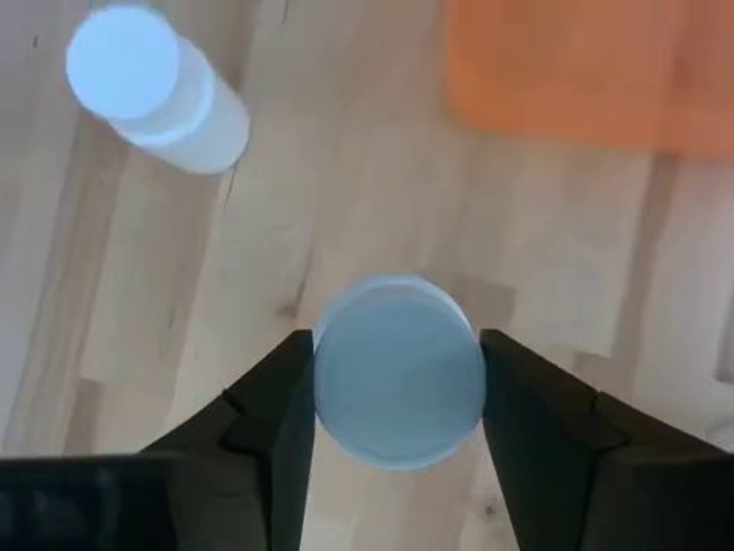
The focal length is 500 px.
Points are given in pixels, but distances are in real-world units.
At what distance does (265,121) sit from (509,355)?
0.17 m

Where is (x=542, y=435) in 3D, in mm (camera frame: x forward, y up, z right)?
(75, -24, 26)

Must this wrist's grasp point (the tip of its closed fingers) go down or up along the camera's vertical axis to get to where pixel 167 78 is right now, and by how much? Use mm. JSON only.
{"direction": "up", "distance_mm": 77}

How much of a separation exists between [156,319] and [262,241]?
2.28 inches

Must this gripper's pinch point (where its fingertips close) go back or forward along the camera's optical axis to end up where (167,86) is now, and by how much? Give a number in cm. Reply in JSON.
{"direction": "forward", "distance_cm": 3.8}

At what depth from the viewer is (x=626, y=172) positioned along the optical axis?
0.689 feet

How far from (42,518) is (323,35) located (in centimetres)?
21.8

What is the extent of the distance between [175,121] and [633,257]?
185mm

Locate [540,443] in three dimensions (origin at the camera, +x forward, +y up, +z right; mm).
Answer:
(76, -25, 26)

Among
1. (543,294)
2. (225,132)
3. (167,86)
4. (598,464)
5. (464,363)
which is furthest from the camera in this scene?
(543,294)

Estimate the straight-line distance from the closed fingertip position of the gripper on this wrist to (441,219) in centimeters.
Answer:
11.4

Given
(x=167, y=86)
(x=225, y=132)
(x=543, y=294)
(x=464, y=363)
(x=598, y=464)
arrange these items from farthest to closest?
1. (x=543, y=294)
2. (x=225, y=132)
3. (x=167, y=86)
4. (x=464, y=363)
5. (x=598, y=464)

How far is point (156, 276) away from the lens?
0.712 feet

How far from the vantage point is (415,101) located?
214 mm

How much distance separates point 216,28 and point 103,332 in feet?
0.47

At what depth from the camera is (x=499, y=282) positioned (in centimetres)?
21.1

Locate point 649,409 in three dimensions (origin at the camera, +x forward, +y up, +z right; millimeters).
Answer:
(208, -56, 118)

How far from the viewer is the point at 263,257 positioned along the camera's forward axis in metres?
0.21

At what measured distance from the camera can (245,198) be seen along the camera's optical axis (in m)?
0.22

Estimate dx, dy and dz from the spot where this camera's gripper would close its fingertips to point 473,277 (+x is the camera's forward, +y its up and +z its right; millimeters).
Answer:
(103, 17, 36)

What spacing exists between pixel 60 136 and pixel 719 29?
11.37 inches

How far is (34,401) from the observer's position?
219mm

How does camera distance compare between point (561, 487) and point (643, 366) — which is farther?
point (643, 366)

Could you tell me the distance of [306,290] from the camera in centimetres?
21.5

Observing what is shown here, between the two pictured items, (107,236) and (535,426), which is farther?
(107,236)

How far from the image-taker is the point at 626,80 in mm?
210
